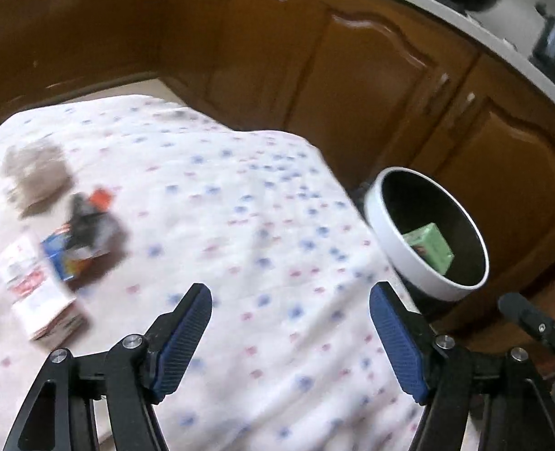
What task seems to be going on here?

Loose items on the table seem to be getting cleared into the round bin.

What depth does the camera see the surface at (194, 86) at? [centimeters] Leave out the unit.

112.4

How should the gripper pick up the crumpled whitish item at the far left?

Close the fingers gently around its middle and lift it straight up without dragging the cloth.

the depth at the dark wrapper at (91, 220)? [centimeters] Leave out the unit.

18.5

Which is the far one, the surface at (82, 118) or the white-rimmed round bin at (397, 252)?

surface at (82, 118)

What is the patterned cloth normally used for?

Covering a table

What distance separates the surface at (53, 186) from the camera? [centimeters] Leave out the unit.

21.0

